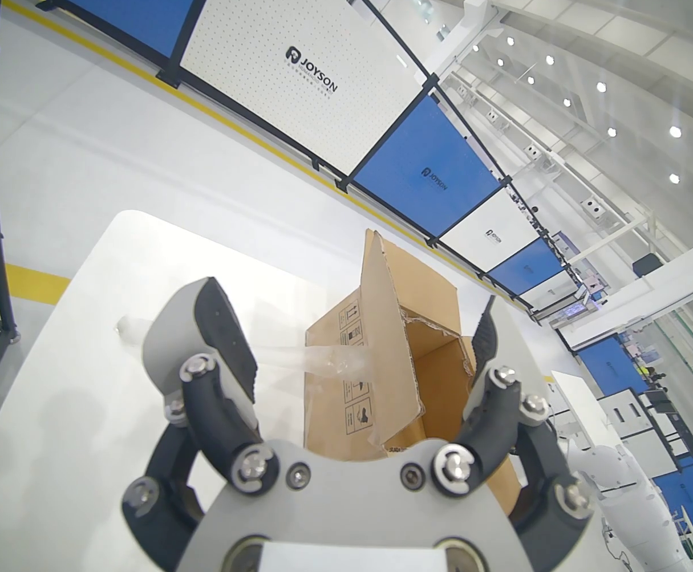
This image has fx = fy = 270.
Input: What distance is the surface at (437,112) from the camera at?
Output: 7.1 feet
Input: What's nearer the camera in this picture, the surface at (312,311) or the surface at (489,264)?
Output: The surface at (312,311)
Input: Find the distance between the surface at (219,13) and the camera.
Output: 4.9 feet
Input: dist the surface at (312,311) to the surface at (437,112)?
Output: 7.6 feet
